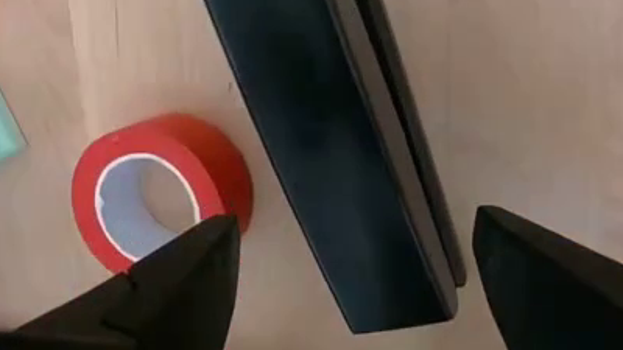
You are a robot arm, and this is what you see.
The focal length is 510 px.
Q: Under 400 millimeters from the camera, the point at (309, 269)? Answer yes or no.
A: Yes
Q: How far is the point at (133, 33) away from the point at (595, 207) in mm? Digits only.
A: 167
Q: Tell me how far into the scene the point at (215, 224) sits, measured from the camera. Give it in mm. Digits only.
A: 94
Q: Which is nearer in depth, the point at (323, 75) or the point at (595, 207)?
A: point at (323, 75)
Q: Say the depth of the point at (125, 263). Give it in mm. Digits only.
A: 181
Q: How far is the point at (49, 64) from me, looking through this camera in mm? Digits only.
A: 197
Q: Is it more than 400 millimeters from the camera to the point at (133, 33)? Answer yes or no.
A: No
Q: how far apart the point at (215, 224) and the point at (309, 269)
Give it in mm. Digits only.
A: 98
